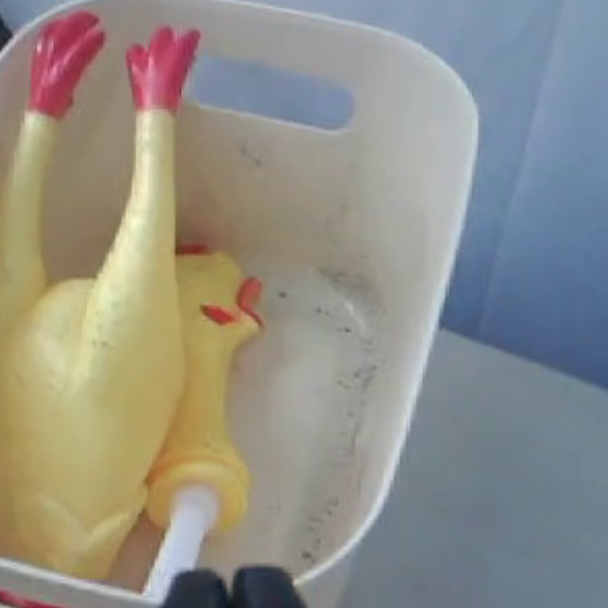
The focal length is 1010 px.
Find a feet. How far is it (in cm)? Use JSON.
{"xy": [71, 42], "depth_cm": 37.5}
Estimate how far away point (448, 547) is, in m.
0.415
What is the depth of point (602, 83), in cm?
48.4
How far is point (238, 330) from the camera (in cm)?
44.0
